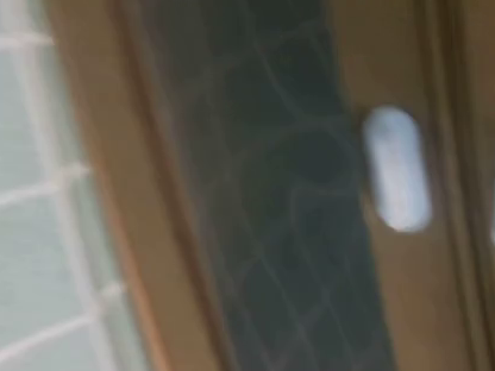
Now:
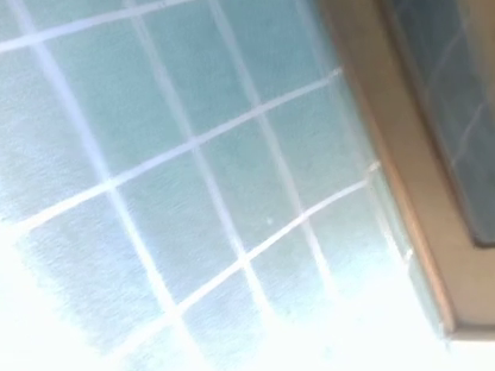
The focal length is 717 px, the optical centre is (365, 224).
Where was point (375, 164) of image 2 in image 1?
[116, 287]
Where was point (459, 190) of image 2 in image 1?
[218, 329]
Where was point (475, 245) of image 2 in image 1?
out of view
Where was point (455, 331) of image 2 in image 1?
out of view
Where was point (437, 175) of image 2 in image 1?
[192, 307]
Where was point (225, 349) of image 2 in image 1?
out of view
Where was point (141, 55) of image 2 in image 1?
out of view
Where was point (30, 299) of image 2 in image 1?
out of view
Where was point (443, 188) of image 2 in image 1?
[199, 323]
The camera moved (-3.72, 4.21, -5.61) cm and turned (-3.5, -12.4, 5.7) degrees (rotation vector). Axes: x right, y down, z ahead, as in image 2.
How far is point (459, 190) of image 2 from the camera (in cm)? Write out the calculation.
Match in image 1: (218, 329)
Lens distortion: small
With the camera's turn undone = (218, 329) rotated by (3.5, 12.4, -5.7) degrees = (384, 289)
Disparity in y = 289 - 190 = 99 px
Pixels from centre = 289 - 224 = 65 px
Depth = (focal length × move down - pixels from centre × move ahead) / disparity = (717 × 4.21 - 65 × (-5.61)) / 99 = (3018.57 - (-364.65)) / 99 = 3383.22 / 99 = 34.2 cm
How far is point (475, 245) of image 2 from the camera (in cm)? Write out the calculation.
Match in image 1: out of view, so can't triangulate
Depth by eye ≈ 35.3 cm
